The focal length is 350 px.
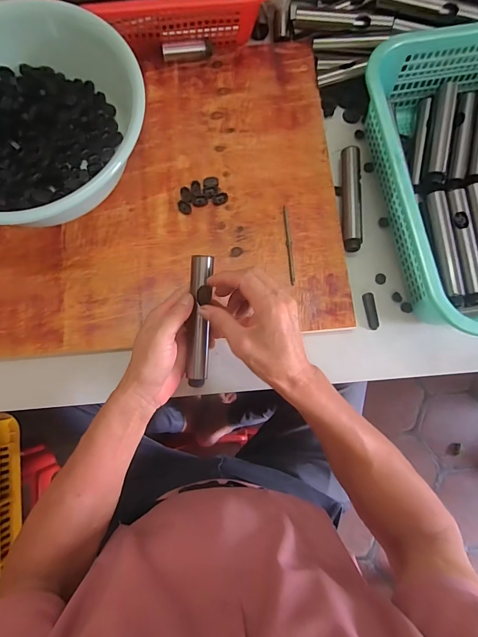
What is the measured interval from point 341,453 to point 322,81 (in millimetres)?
527

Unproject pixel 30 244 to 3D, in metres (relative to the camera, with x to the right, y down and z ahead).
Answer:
(-0.292, -0.102, 0.476)

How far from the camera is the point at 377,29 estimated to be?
56.6cm

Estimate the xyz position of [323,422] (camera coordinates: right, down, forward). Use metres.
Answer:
(0.085, 0.109, 0.365)

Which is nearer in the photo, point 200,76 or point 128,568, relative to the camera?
point 128,568

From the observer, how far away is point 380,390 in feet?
3.52

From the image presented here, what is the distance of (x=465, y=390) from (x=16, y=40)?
134.3 centimetres

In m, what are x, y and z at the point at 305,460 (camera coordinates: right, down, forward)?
(0.108, 0.239, 0.582)

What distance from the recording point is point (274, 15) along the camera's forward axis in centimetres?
58.2

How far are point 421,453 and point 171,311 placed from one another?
104.3 cm

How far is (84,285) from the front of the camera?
46.6 cm

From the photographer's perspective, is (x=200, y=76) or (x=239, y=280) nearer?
(x=239, y=280)

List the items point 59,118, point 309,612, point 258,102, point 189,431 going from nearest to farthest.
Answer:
point 309,612 → point 59,118 → point 258,102 → point 189,431

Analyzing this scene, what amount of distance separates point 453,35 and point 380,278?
311mm

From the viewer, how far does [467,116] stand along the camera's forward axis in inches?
21.74

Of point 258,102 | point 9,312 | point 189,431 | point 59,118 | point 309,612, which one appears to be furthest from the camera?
point 189,431

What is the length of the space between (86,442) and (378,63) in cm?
56.3

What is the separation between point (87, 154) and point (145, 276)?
0.653 feet

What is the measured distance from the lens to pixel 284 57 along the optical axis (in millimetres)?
579

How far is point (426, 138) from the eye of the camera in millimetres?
535

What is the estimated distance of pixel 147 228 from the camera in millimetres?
493

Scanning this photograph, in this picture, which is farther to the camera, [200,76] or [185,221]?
[200,76]

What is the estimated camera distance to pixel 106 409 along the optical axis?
0.36 metres
